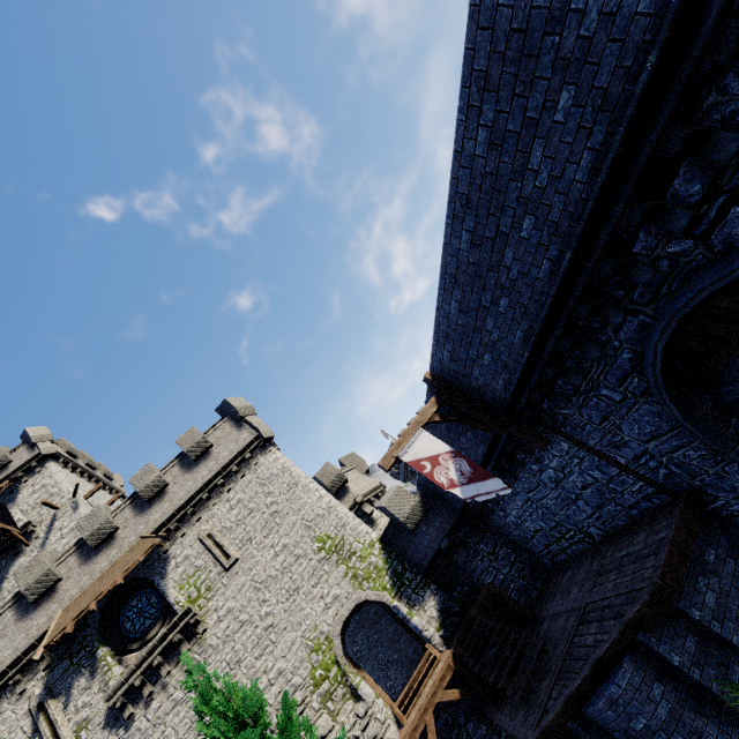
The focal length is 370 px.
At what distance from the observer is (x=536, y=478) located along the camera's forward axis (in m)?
12.6

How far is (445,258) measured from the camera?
8.37 meters

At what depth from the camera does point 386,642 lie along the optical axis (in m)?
22.3

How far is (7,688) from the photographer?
15938mm

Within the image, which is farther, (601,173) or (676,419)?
(676,419)

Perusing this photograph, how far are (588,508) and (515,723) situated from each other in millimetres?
6358

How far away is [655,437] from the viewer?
843 centimetres

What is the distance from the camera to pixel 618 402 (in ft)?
27.8

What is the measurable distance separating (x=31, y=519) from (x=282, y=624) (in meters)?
21.8

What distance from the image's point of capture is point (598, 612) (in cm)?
956

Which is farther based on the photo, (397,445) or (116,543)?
(116,543)

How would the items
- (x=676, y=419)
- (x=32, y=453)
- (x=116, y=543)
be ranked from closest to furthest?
(x=676, y=419) → (x=116, y=543) → (x=32, y=453)

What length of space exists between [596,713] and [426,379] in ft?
28.3

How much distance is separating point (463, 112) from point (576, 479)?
10329 mm

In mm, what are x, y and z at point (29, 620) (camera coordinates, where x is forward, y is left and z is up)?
(17109, 15746, -11629)

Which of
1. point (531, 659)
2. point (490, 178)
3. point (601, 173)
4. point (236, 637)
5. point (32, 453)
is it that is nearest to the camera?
point (601, 173)

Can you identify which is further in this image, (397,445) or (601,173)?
(397,445)

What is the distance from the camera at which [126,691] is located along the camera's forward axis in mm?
15398

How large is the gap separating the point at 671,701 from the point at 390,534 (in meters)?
12.1

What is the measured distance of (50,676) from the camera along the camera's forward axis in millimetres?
16109

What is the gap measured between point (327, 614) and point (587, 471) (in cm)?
1319

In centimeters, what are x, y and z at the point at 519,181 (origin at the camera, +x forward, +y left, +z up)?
(627, -254, 318)

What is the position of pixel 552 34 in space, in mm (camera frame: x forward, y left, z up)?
(4805, -2380, 4362)
